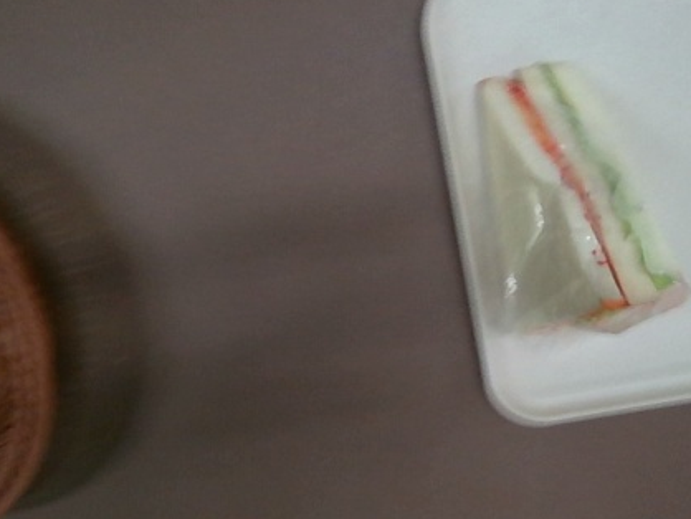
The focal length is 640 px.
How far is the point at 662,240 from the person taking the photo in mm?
366

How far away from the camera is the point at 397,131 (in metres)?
0.371

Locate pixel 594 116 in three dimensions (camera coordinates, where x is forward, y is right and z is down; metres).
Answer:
(0.355, 0.136, -0.077)

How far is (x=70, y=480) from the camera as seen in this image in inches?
17.50

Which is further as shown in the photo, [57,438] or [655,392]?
[57,438]

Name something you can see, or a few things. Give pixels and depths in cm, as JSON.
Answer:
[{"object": "wrapped triangular sandwich", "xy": [582, 202], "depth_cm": 36.3}]

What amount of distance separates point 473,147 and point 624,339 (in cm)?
14.7

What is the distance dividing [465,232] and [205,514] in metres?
0.268

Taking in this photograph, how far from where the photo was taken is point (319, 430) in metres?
0.417

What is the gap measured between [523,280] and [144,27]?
260mm

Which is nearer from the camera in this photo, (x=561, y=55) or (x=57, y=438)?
(x=561, y=55)

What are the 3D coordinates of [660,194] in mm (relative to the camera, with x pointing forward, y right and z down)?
(361, 177, -36)

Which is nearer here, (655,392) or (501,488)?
(655,392)

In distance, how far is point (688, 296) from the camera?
0.371m

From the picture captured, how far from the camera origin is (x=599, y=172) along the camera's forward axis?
1.182 feet

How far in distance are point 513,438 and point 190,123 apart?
279 millimetres

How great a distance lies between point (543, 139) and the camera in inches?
14.16

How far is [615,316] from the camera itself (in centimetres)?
36.6
